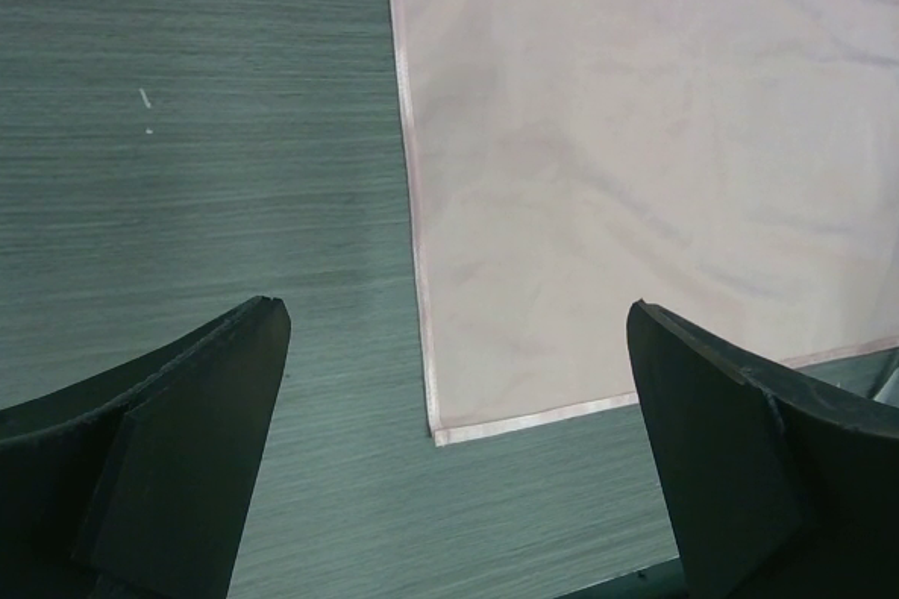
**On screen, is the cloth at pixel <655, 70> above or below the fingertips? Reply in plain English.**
The cloth at pixel <655, 70> appears above the fingertips in the frame.

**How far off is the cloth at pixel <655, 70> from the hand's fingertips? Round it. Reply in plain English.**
Straight-line range from the fingertips to the cloth at pixel <655, 70>: 14 in.

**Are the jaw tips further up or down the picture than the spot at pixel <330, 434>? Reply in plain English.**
The jaw tips are further up in the picture.

